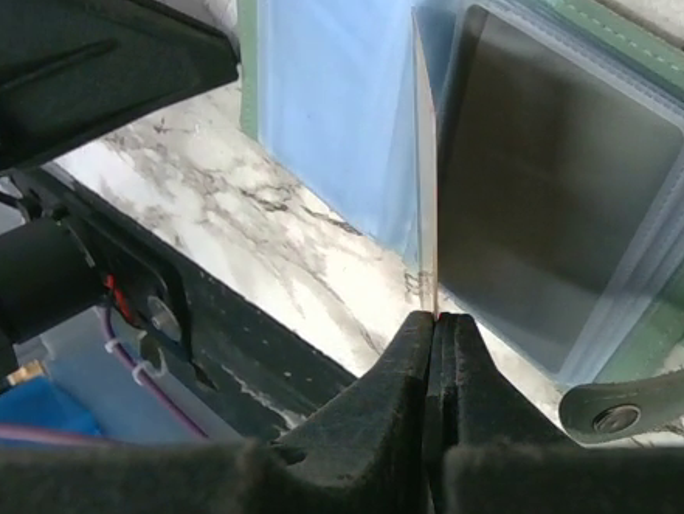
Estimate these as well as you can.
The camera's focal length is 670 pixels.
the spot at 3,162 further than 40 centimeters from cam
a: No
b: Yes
a
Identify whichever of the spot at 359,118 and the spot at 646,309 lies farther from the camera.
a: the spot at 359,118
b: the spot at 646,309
a
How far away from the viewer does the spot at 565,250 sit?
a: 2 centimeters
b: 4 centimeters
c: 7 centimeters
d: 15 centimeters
d
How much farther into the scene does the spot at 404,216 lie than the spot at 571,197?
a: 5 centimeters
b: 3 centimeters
a
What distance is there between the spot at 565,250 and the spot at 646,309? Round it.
2 centimeters
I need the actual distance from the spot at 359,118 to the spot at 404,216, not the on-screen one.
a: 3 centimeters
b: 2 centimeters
a
